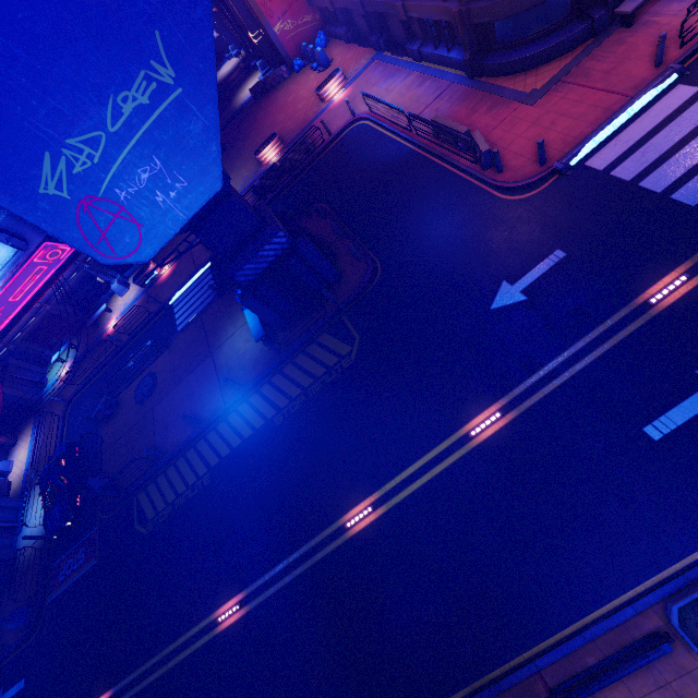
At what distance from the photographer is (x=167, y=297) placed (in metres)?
25.3

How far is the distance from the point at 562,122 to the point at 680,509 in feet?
45.2

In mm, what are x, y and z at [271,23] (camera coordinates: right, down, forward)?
(-6249, -26090, 27969)

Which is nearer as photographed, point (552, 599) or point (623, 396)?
point (552, 599)

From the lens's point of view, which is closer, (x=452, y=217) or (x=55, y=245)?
(x=55, y=245)

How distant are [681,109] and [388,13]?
1773cm

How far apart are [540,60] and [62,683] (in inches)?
1360

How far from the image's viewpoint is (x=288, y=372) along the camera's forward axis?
1606 cm

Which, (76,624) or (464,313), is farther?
(76,624)

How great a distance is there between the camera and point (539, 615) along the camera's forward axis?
837cm

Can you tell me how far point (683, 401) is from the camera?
8.60 m

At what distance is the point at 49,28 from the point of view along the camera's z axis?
6.52 metres

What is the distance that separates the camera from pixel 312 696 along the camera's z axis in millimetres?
10148

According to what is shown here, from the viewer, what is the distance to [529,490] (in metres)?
9.48

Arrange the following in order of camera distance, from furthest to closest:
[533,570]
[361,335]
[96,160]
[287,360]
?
[287,360] > [361,335] > [533,570] > [96,160]

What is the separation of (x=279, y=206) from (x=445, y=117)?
9437 millimetres

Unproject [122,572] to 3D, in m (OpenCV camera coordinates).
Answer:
(-10.59, 10.43, 16.33)

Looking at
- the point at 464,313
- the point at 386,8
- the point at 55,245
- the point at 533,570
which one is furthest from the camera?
the point at 386,8

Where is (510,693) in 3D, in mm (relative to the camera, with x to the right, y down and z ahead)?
(3685, 7830, 7941)

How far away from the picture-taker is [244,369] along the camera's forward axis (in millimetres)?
17469

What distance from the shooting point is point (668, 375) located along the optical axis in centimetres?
896

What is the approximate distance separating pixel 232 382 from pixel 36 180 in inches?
407

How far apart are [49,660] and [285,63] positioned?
4396 centimetres
